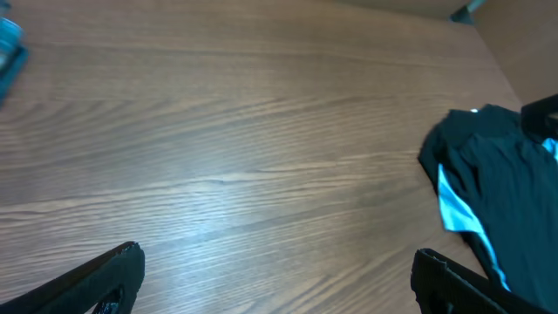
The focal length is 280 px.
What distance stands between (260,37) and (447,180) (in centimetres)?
43.9

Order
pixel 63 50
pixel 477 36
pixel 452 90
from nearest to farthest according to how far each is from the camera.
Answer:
pixel 63 50
pixel 452 90
pixel 477 36

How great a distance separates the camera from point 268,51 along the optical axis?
1.664 ft

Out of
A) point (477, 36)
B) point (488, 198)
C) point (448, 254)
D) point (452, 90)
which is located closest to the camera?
point (448, 254)

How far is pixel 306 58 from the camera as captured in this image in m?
0.540

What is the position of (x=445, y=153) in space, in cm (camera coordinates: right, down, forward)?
(33.1, -0.7, 56.5)

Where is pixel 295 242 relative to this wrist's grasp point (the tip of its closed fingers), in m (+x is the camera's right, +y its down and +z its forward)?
(0.022, 0.083, 0.293)

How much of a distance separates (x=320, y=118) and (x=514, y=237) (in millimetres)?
443

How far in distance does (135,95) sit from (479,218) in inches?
24.23

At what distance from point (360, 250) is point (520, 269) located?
1.104 ft

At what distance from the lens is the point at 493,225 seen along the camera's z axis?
1.754 ft

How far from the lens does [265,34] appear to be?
0.522 meters

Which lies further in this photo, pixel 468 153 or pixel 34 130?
pixel 468 153

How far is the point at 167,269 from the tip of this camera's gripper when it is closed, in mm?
272

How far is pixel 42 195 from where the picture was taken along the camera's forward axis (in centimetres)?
29.9

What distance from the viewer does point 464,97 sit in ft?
2.323

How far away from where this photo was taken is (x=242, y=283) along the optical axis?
0.342 metres

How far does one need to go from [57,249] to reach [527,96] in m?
1.115

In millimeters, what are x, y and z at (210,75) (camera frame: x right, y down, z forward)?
(-108, -128, 441)

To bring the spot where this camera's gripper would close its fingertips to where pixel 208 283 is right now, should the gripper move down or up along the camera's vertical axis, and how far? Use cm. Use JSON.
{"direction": "down", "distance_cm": 11.3}

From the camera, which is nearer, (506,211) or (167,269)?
(167,269)

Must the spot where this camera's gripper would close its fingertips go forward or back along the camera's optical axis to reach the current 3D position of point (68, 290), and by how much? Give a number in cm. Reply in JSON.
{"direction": "back", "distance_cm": 3.2}

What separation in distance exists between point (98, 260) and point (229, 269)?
11.33 inches

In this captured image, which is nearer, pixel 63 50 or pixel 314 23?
pixel 63 50

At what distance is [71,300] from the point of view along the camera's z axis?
64 millimetres

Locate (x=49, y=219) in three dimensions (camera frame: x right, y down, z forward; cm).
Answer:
(-24.2, 6.5, 29.4)

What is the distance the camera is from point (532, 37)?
790mm
